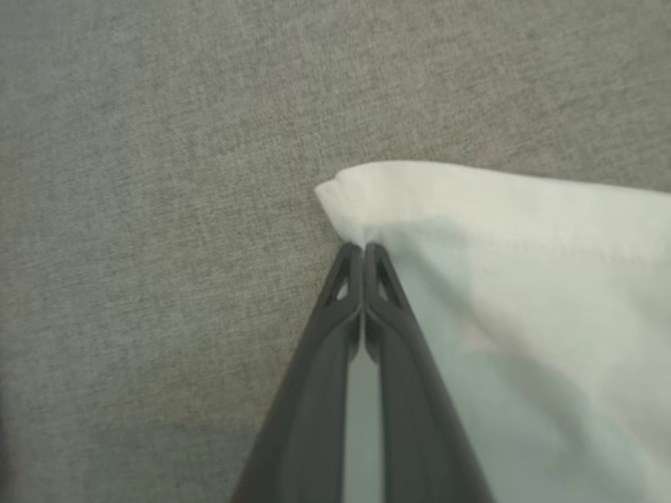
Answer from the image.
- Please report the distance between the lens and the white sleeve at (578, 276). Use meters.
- 0.086 meters
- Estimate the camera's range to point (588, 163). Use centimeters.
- 8.7 centimeters
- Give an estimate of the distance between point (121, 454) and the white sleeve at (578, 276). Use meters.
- 0.137 meters
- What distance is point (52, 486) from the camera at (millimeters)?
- 111 millimeters
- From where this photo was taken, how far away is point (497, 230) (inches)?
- 3.5 inches
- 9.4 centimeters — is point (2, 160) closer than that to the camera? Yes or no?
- No
